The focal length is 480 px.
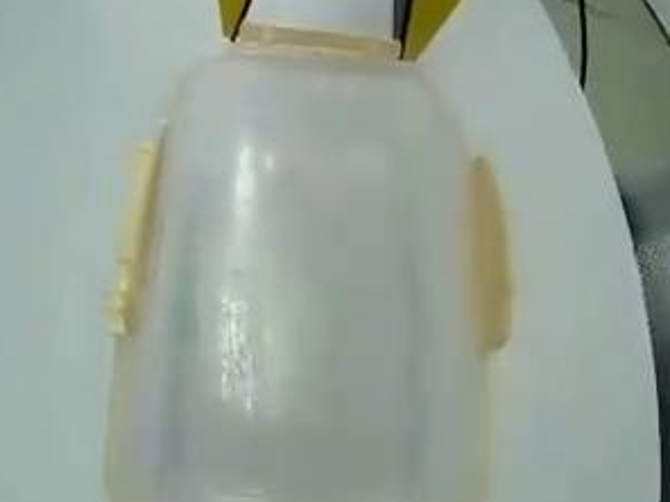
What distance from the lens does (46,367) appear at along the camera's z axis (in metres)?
0.183

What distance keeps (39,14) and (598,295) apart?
416 mm

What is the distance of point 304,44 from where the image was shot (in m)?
0.181

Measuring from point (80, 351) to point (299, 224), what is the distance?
112mm

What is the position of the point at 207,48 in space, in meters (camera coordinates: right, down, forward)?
(-0.075, -0.127, 0.269)

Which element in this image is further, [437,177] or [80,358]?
[437,177]

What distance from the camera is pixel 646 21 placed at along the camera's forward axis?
5.940 feet

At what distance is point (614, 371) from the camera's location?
0.223m

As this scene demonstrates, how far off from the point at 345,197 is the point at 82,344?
133 millimetres

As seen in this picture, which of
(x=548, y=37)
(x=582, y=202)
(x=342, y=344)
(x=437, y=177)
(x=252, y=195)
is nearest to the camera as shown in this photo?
(x=342, y=344)

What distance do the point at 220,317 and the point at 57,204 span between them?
12.0 cm

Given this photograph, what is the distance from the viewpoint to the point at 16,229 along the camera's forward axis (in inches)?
8.15

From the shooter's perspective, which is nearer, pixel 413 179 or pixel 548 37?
pixel 413 179

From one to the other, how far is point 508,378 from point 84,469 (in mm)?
198

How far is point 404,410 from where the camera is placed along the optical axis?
0.168 metres

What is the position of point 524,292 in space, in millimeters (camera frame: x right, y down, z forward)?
(97, 19, 232)

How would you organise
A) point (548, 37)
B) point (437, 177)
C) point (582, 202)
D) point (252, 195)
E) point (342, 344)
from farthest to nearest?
1. point (548, 37)
2. point (582, 202)
3. point (437, 177)
4. point (252, 195)
5. point (342, 344)

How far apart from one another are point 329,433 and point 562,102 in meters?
0.271

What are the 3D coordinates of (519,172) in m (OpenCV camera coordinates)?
(0.106, -0.048, 0.262)

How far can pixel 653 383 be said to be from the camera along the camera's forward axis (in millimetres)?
225

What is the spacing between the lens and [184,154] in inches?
7.97

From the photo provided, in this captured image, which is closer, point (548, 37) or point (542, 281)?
point (542, 281)

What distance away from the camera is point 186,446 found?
0.150 m
